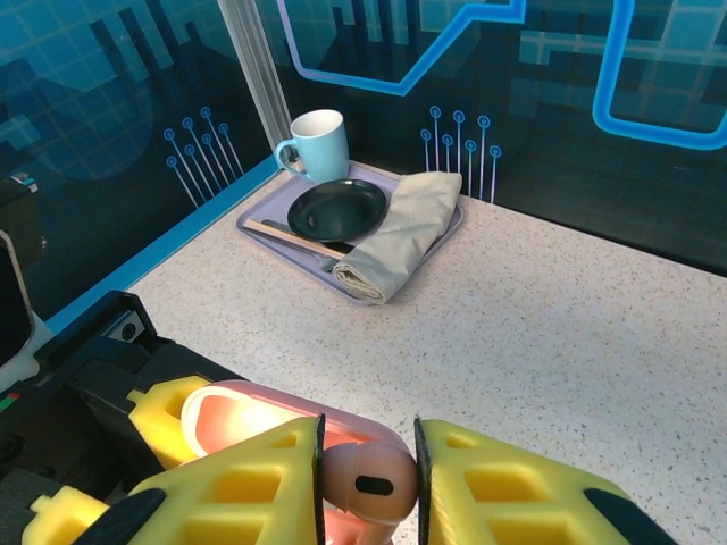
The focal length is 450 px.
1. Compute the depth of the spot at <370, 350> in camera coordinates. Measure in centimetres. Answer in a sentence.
The z-distance from the camera to the spot at <370, 350> is 51.3 centimetres.
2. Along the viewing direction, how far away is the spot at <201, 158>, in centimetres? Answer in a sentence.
The spot at <201, 158> appears at a camera distance of 76.3 centimetres.
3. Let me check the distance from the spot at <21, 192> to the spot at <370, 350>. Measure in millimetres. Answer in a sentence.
Taking depth into account, the spot at <21, 192> and the spot at <370, 350> are 434 millimetres apart.
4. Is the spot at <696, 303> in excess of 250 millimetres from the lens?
Yes
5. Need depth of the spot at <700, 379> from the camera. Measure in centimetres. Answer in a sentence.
The spot at <700, 379> sits 42.6 centimetres from the camera.
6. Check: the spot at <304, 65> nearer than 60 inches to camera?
Yes
